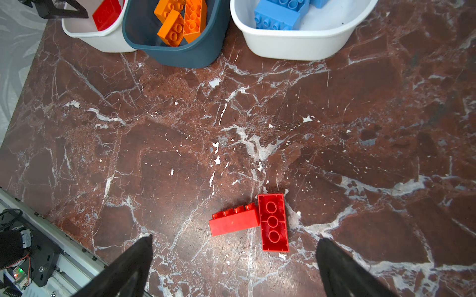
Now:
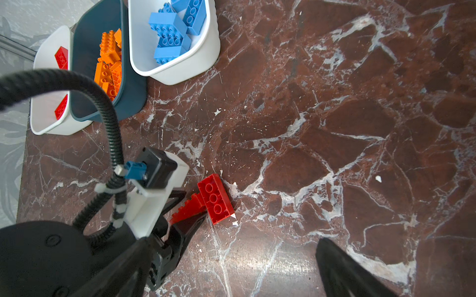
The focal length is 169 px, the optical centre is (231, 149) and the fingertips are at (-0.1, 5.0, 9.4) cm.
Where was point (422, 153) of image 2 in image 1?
out of view
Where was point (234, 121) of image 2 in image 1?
[325, 141]
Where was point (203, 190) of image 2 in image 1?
[263, 206]
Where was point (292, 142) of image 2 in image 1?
[395, 204]
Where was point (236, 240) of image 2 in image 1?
[277, 274]
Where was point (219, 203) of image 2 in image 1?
[278, 230]
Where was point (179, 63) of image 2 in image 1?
[294, 38]
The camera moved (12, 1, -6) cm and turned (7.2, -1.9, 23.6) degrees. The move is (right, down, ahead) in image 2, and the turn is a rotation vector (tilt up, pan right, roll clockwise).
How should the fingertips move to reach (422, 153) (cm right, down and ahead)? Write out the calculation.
Match in image 1: out of view, so can't triangulate
Estimated depth ≈ 19.0 cm
Right of the camera = (x - centre x) * depth / focal length = (422 - 231) * 19.0 / 169 = 21.5 cm
Down from the camera = (y - centre y) * depth / focal length = (153 - 149) * 19.0 / 169 = 0.4 cm
From the fingertips = (right, down, depth) - fingertips = (21.5, 0.4, 19.0) - (-0.1, 5.0, 9.4) = (21.6, -4.6, 9.6) cm
Between the fingers? no
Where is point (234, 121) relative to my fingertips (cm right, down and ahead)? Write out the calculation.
Match in image 1: (325, 141)
Lens distortion: small
Without the rotation = (325, 141) rotated by (-7.2, 1.9, -23.6) degrees = (324, 123)
Shift in x = 324 - 234 = 90 px
Pixels from centre = 324 - 231 = 93 px
Depth = (focal length * move right - pixels from centre * move ahead) / shift = (169 * 12 - 93 * (-6)) / 90 = (2028 - (-558)) / 90 = 2586 / 90 = 28.7 cm
Right of the camera ≈ 0.5 cm
Down from the camera ≈ -4.4 cm
From the fingertips = (right, down, depth) - fingertips = (0.5, -4.4, 28.7) - (-0.1, 5.0, 9.4) = (0.6, -9.4, 19.3) cm
Between the fingers? no
